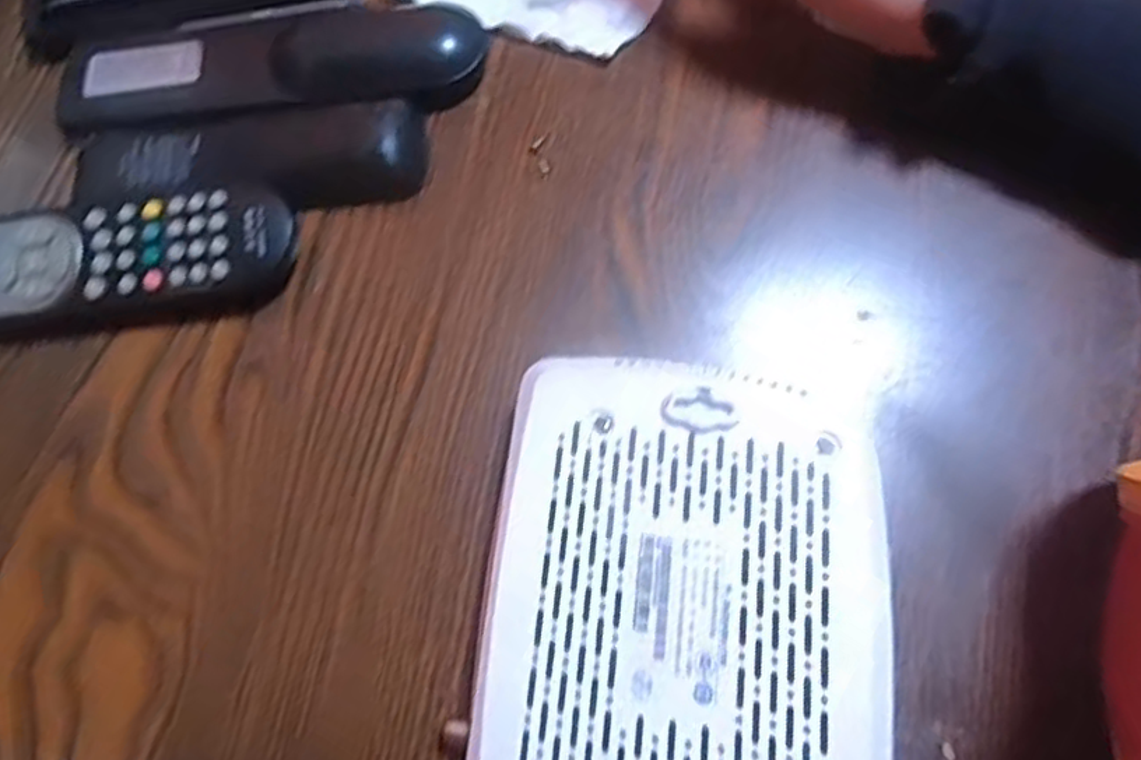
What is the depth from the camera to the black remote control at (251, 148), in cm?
35.9
